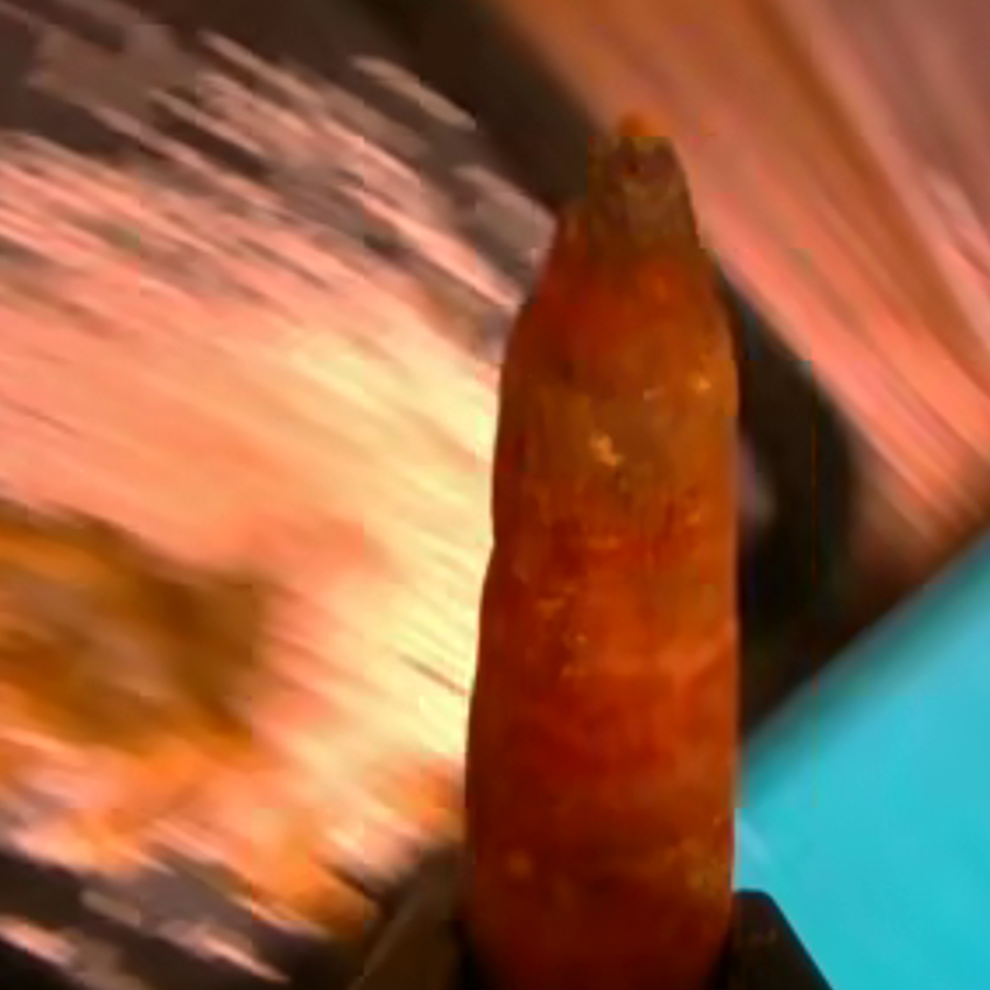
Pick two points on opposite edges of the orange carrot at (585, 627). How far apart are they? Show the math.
Real size ≈ 1.8 cm
Opposite edges: (481, 627), (736, 627)
Size in the image = 736 - 481 = 255 px
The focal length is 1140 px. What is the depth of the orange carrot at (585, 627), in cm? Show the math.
Depth = focal length * real size / size in the image = 1140 * 1.8 / 255 = 8.0 cm
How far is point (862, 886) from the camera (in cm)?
24.0
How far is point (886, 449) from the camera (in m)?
0.218
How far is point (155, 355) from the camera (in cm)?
18.8
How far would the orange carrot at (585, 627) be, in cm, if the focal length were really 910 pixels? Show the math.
Depth = focal length * real size / size in the image = 910 * 1.8 / 255 = 6.4 cm
